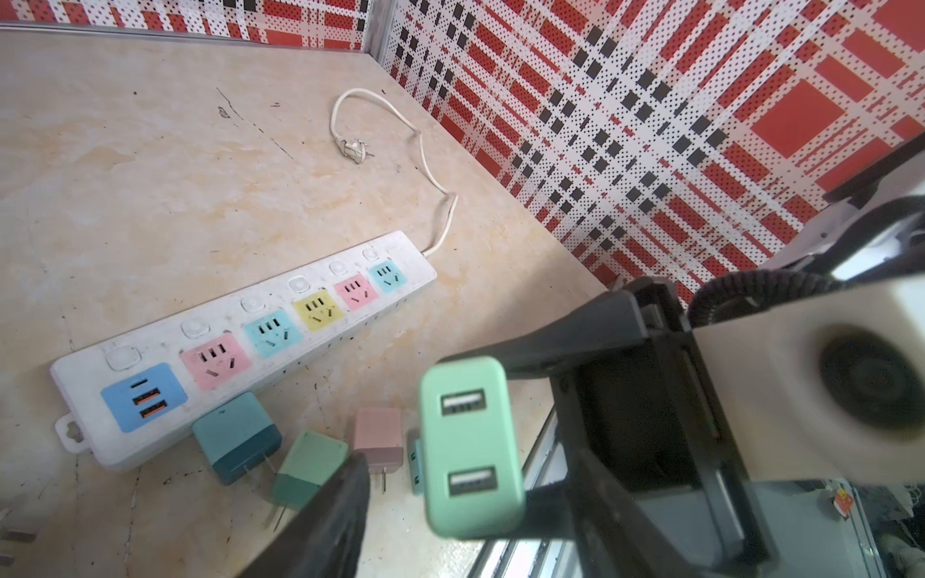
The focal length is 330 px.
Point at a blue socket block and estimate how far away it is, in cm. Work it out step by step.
Pixel: (146, 394)
Endpoints: (134, 375), (156, 418)
Span in pixels = √((156 − 134)² + (418 − 375)²) = 48 px
Physical span ≈ 3.3 cm
Distance from the camera = focal length × physical span / span in pixels = 330 × 3.3 / 48 = 22.7 cm
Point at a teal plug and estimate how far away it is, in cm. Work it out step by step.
Pixel: (473, 480)
Endpoints: (423, 454), (516, 442)
Span in pixels = √((516 − 423)² + (454 − 442)²) = 94 px
Physical span ≈ 2.6 cm
Distance from the camera = focal length × physical span / span in pixels = 330 × 2.6 / 94 = 9.1 cm
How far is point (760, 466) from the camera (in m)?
0.108
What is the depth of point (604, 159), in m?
0.621
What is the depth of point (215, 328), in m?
0.257
